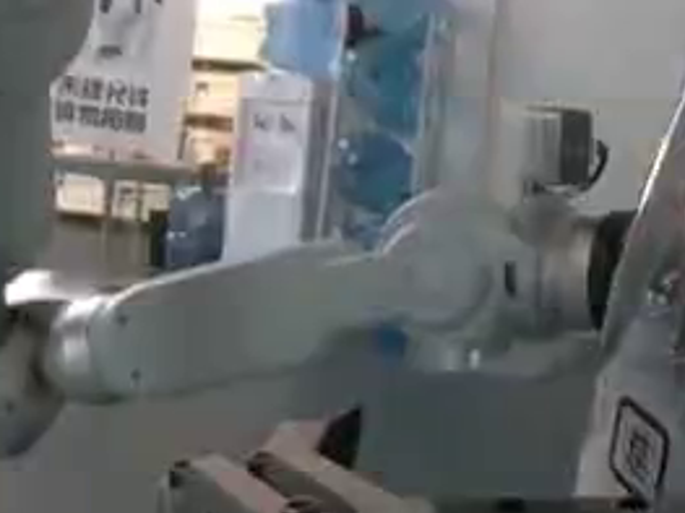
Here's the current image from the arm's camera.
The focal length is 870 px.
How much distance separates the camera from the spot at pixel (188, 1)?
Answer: 3.182 m
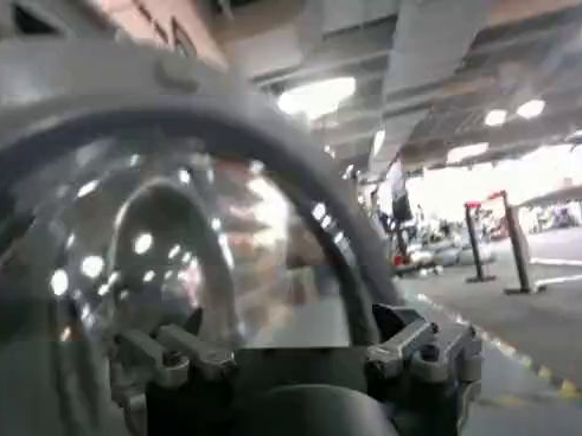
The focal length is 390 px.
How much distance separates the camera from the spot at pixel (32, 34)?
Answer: 0.412 m
